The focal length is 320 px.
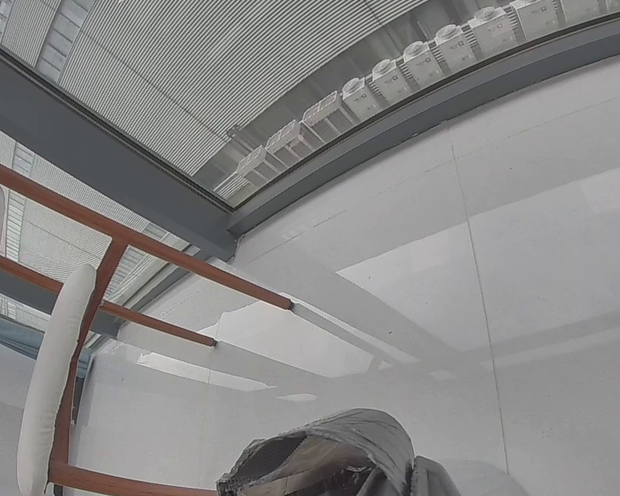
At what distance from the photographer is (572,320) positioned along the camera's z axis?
305 mm

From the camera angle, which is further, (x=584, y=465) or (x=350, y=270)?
(x=350, y=270)

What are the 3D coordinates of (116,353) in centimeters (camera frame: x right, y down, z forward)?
(-103.3, 50.0, 159.3)

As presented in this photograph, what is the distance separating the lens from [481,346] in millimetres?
375

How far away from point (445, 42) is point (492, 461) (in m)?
0.727

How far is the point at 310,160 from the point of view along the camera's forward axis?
860mm

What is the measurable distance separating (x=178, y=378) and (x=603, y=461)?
3.443 ft

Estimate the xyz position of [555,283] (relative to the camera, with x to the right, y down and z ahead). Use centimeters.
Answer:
(31.4, 3.8, 33.9)

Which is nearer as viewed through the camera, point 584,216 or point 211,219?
point 584,216

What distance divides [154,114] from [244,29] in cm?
32.5

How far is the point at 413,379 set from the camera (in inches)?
16.70

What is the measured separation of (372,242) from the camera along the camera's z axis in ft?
2.011

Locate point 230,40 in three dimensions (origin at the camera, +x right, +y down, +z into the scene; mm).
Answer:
(-177, -412, 624)

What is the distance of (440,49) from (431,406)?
25.94 inches

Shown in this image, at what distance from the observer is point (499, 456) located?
293 millimetres

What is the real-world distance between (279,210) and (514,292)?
676mm

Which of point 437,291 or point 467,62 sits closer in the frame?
point 437,291

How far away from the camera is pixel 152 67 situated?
2.221ft

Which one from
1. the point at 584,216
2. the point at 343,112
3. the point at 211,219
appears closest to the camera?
the point at 584,216

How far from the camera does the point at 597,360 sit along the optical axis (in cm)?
26.3

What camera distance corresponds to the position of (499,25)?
51.0cm

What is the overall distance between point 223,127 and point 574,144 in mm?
750

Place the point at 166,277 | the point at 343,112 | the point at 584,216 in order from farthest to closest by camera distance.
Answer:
the point at 166,277, the point at 343,112, the point at 584,216
